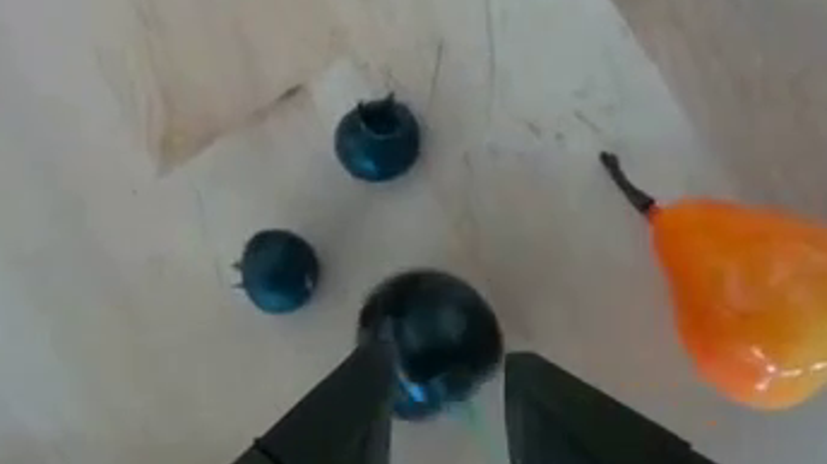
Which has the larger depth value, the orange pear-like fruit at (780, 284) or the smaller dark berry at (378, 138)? the smaller dark berry
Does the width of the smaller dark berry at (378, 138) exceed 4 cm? no
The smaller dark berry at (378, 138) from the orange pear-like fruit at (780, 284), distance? ~6.8 cm
